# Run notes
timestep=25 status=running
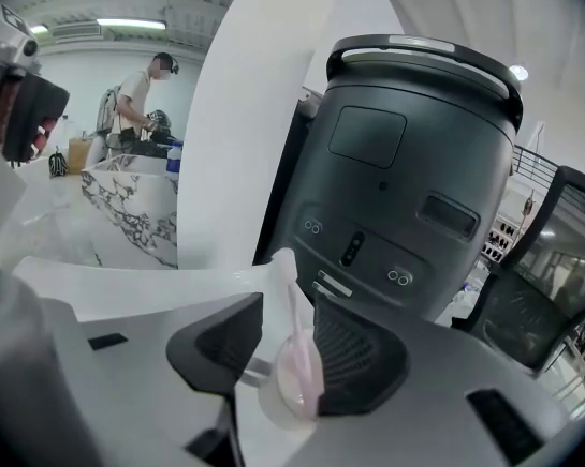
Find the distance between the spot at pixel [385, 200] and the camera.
29.8 centimetres
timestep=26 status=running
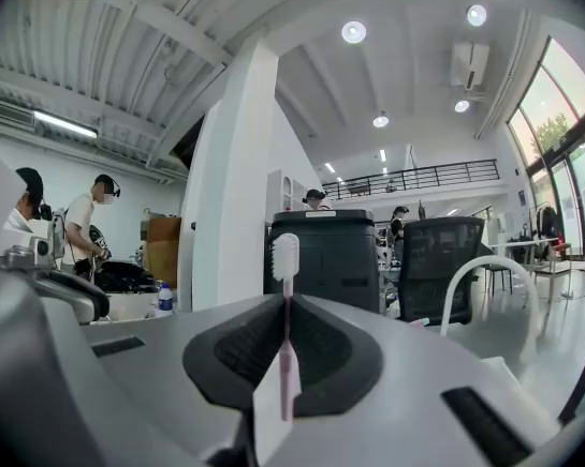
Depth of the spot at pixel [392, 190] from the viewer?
506.9 centimetres
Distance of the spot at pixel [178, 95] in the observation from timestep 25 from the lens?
182.6 centimetres
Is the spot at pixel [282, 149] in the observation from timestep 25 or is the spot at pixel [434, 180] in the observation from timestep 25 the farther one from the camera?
the spot at pixel [282, 149] in the observation from timestep 25
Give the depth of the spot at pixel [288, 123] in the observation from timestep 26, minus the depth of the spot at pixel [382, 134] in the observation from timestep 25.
244.5 centimetres
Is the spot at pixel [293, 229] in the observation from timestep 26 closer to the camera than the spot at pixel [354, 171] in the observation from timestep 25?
nope
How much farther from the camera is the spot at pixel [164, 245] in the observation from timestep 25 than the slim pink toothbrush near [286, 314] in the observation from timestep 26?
53.6 centimetres
